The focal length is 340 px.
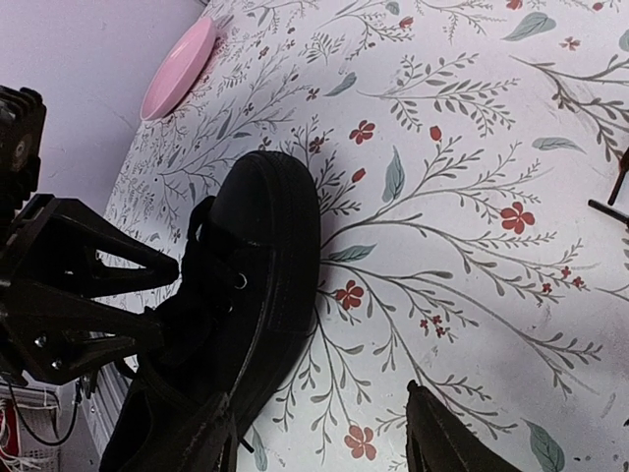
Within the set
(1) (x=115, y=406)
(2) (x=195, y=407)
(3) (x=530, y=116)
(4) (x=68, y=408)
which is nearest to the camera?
(3) (x=530, y=116)

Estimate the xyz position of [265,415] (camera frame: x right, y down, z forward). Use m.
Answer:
(-0.030, 0.107, 0.177)

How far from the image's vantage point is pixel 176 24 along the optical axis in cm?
63.2

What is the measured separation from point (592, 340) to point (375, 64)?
200 millimetres

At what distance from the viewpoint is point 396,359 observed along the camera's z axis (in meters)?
0.14

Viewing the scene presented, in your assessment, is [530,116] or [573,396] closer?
[573,396]

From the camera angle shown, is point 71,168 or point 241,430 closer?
point 241,430

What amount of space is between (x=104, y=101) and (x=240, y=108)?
484 mm

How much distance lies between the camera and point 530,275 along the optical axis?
0.11 metres

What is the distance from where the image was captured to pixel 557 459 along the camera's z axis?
0.269 feet

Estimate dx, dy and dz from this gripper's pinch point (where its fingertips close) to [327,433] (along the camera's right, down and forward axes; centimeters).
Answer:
(0.4, 4.8, 5.5)

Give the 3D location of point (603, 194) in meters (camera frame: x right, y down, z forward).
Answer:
(0.115, -0.016, 0.099)

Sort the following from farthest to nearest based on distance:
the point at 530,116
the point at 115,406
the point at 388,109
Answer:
the point at 115,406 > the point at 388,109 > the point at 530,116

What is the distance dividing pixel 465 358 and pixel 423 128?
0.379ft

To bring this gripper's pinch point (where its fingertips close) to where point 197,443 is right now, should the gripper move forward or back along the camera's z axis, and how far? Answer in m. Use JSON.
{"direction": "back", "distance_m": 0.029}

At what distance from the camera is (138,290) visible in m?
0.18

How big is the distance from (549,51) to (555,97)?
3.1 centimetres

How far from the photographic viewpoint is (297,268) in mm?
159

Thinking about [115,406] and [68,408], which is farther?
[68,408]

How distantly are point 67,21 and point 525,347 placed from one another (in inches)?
33.21

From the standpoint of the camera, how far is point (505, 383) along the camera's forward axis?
0.11 m

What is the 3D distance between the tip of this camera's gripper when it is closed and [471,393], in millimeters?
65

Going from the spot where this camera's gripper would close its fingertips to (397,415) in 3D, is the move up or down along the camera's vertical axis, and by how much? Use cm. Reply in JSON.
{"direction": "down", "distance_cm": 2.8}

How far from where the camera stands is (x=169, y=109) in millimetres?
438

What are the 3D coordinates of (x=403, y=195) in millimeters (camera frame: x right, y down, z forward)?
(44, -20, 163)

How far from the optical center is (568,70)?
117 mm

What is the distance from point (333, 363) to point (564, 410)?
110 mm
